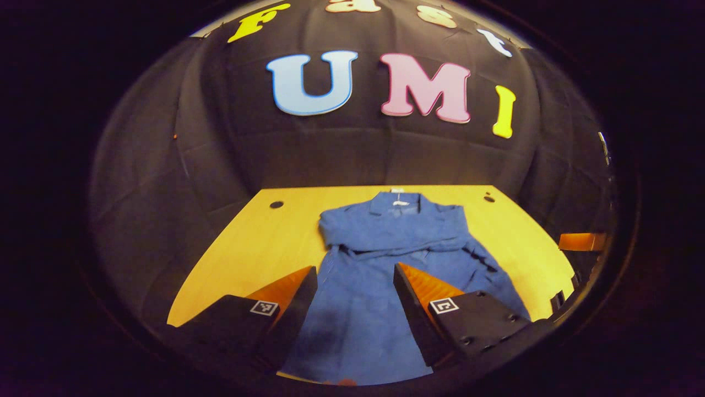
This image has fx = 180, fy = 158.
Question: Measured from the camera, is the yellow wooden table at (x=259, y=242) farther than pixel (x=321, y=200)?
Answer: no

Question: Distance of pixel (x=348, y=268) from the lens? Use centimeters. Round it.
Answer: About 33 centimeters.

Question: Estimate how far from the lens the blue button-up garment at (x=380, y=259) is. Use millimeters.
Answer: 348 millimeters, roughly.

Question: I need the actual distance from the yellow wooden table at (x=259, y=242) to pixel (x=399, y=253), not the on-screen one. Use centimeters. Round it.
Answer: I get 36 centimeters.

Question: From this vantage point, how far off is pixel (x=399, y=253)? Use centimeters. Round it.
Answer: That's 35 centimeters.

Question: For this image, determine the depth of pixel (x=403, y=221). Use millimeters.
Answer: About 438 millimeters from the camera.

